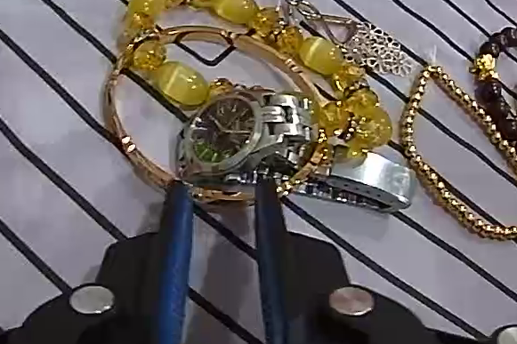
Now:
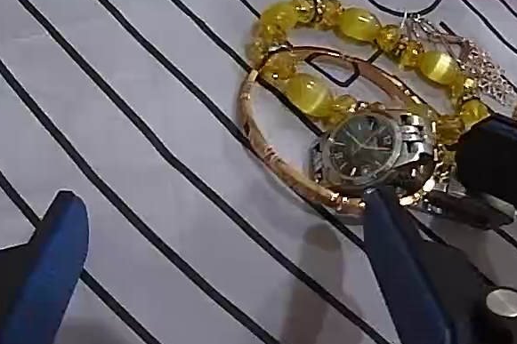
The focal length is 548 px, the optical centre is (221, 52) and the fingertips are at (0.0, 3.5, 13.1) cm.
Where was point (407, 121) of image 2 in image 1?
[272, 102]
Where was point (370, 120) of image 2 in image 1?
[234, 102]
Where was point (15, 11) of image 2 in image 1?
out of view
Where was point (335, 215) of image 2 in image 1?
[197, 203]
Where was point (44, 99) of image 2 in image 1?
out of view
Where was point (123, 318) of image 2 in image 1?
out of view
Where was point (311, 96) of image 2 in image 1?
[177, 82]
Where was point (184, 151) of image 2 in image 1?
[38, 142]
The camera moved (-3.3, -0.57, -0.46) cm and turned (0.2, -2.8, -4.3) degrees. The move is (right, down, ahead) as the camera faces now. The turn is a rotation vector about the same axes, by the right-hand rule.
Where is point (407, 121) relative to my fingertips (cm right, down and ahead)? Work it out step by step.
Match in image 1: (272, 102)
Lens distortion: too large to triangulate
Estimated depth ~ 14.5 cm
Right of the camera ~ 5.2 cm
Down from the camera ~ 1.9 cm
Offset = (right, down, depth) - fingertips = (5.2, 1.9, 14.5) - (0.0, 3.5, 13.1) = (5.2, -1.6, 1.4) cm
Would closing now pinch that exact spot? no
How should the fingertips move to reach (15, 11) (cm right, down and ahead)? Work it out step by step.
Match in image 1: out of view, so can't triangulate
Estimated depth ~ 15.2 cm
Right of the camera ~ -6.0 cm
Down from the camera ~ -1.2 cm
Offset = (right, down, depth) - fingertips = (-6.0, -1.2, 15.2) - (0.0, 3.5, 13.1) = (-6.0, -4.7, 2.1) cm
Would closing now pinch that exact spot? no
